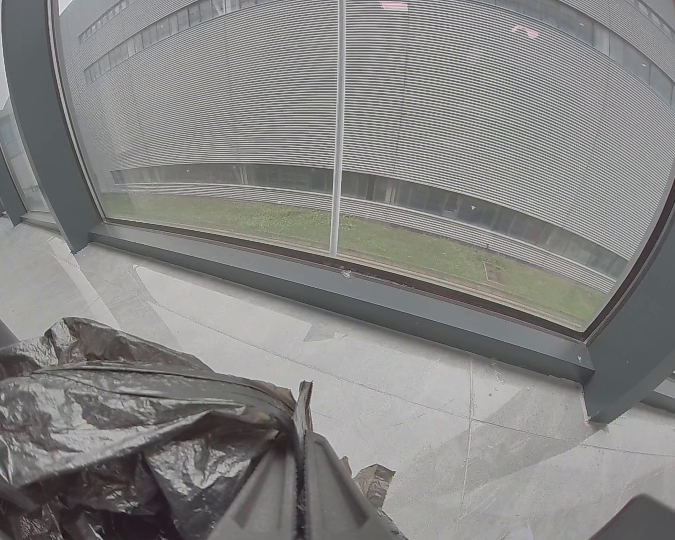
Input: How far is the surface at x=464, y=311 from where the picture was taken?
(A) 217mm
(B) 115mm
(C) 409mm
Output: C
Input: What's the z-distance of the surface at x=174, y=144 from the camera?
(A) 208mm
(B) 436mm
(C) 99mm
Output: B
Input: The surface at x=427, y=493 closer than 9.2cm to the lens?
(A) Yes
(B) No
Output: B
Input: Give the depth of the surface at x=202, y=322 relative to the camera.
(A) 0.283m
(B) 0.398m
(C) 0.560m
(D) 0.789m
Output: B
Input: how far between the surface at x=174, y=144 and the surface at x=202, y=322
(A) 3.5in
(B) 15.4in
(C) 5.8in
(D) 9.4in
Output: B
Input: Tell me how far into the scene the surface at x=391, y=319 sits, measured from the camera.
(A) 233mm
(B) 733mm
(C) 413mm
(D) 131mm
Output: C
